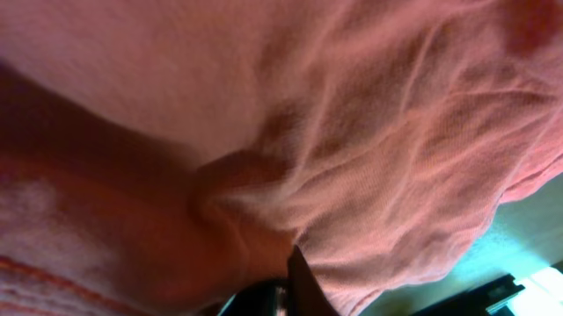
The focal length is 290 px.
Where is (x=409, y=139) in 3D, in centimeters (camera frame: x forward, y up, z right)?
(9.6, 0.7, 4.3)

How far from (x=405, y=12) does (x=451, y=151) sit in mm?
64

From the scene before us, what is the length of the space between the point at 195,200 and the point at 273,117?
29 mm

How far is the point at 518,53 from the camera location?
3.70 inches

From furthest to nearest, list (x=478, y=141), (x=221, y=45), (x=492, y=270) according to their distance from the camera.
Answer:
(x=492, y=270) → (x=478, y=141) → (x=221, y=45)

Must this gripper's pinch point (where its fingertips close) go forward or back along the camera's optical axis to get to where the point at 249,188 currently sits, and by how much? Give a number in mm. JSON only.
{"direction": "back", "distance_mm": 20}

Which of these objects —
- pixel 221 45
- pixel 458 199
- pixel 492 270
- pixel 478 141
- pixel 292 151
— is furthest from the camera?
pixel 492 270

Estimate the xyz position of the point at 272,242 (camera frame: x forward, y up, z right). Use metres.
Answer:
(0.088, -0.026, -0.003)

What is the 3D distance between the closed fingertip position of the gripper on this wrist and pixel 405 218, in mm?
63

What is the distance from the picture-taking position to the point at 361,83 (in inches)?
2.92

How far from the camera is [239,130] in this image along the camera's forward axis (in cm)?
6.9

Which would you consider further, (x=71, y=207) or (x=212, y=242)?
(x=212, y=242)

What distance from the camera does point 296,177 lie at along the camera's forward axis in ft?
0.264

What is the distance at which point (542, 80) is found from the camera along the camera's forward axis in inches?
4.21

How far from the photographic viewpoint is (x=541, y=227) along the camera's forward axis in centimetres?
26.8

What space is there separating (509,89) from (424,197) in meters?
0.052

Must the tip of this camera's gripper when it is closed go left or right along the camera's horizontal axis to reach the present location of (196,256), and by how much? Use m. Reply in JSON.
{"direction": "left", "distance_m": 0.022}

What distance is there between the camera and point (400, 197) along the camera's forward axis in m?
0.113

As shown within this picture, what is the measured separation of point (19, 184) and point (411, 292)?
24.0 centimetres

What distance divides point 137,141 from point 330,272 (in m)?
0.099

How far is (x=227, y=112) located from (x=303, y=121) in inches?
0.75

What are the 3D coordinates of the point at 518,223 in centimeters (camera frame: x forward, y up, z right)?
(22.5, -5.2, 18.8)

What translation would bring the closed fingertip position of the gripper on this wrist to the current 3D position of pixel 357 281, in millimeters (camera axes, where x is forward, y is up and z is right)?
(49, -29, 39)

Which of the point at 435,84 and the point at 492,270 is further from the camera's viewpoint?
the point at 492,270

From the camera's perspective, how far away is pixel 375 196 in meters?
0.102

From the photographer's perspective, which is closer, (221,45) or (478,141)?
(221,45)

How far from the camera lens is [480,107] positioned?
104 mm
